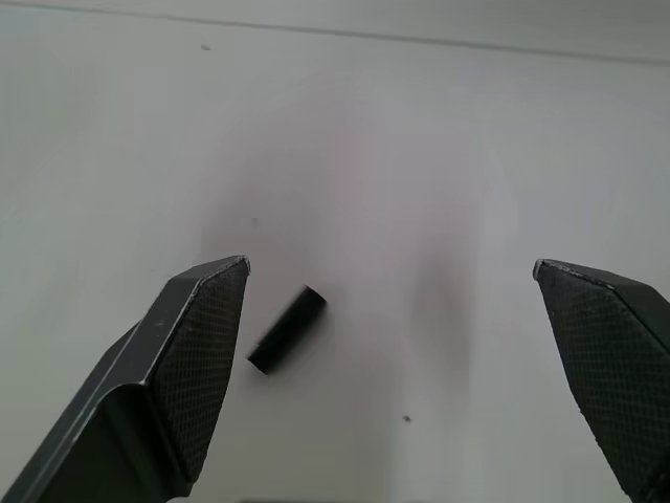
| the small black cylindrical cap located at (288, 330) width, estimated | 11 millimeters |
